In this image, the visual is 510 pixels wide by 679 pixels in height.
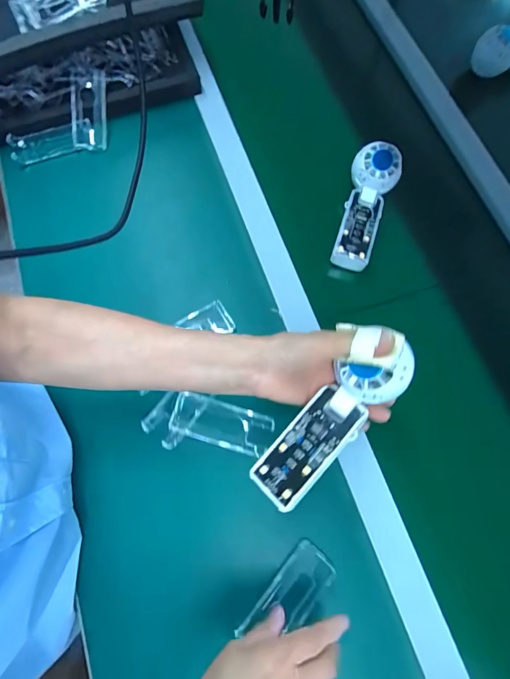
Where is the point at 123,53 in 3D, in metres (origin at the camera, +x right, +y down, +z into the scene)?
(-0.201, -0.436, 0.530)

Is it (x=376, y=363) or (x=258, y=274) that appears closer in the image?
(x=376, y=363)

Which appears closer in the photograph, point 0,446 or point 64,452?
point 0,446

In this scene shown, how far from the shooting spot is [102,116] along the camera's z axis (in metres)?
0.500

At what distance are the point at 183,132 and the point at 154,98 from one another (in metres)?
0.088

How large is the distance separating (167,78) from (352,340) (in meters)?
0.495

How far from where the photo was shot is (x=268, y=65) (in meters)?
0.883

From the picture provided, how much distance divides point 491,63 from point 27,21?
2.214ft

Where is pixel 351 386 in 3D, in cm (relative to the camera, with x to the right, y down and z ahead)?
(7.9, 3.9, 28.4)

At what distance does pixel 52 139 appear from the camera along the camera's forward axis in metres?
0.512

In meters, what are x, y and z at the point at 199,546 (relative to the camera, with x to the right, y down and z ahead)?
(-0.062, 0.230, 0.387)

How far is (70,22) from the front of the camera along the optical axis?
45.6cm

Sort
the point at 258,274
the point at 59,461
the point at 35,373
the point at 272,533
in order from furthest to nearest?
the point at 258,274 → the point at 272,533 → the point at 59,461 → the point at 35,373

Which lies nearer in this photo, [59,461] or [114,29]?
[59,461]

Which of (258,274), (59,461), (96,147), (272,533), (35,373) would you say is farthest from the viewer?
(96,147)

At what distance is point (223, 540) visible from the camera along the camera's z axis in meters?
0.387

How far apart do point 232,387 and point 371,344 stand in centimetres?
11.6

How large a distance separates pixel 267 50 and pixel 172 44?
0.373 m

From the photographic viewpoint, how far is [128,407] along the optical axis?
1.338ft

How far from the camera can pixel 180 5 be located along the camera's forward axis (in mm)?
451

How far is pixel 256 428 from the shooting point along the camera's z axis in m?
0.381

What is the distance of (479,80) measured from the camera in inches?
22.42

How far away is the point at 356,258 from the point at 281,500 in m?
0.295
